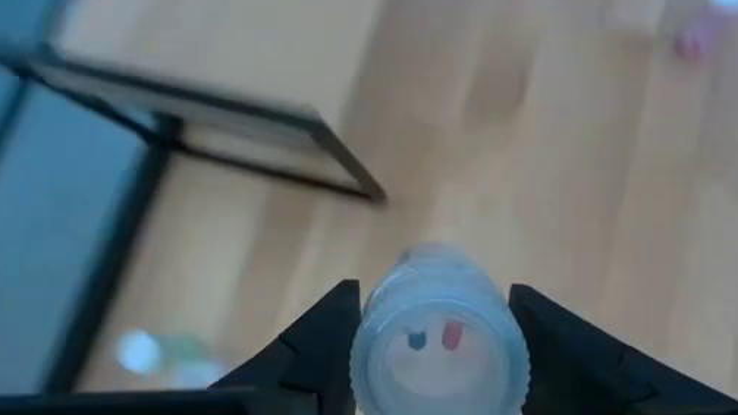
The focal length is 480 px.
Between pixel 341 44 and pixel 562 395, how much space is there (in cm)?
23.6

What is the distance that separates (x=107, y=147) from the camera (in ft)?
4.844

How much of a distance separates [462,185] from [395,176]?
5.6 centimetres

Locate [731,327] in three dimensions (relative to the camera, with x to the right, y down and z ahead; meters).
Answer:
(0.258, 0.085, 0.316)

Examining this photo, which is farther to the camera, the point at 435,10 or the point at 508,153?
the point at 435,10

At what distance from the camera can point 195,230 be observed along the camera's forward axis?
16.51 inches

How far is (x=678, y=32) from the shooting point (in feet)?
1.256

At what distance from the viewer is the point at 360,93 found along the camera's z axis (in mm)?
425

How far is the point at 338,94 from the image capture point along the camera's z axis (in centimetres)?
26.0

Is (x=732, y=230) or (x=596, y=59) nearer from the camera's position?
(x=732, y=230)

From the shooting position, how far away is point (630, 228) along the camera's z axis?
348mm

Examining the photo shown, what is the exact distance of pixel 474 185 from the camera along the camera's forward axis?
15.03 inches

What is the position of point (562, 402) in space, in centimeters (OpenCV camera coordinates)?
(3.0, 3.0, 7.0)

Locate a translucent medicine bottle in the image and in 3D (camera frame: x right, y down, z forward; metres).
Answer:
(437,354), at (0.012, 0.026, 0.083)

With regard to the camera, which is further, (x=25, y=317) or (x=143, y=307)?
(x=25, y=317)

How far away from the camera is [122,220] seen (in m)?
0.419

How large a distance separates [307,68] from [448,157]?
0.163 metres

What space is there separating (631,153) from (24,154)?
1.765 meters
